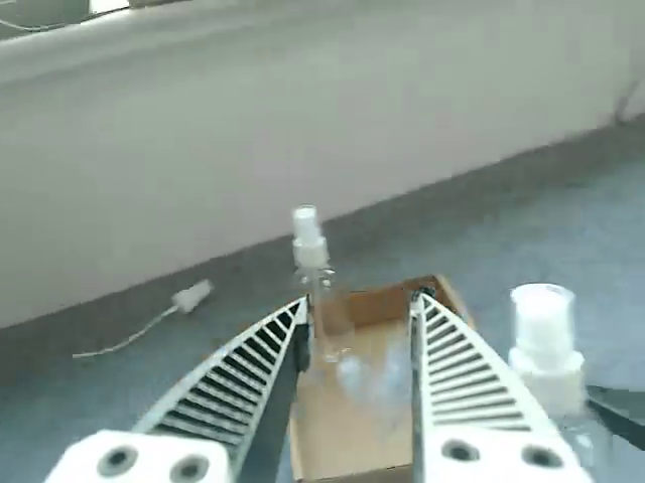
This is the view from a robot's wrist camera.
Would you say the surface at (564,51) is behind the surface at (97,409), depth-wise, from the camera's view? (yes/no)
Yes.
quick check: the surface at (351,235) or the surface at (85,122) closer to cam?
The surface at (85,122).
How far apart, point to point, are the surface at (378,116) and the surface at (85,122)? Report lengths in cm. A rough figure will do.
Approximately 30 centimeters.
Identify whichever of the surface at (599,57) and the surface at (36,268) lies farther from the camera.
The surface at (599,57).
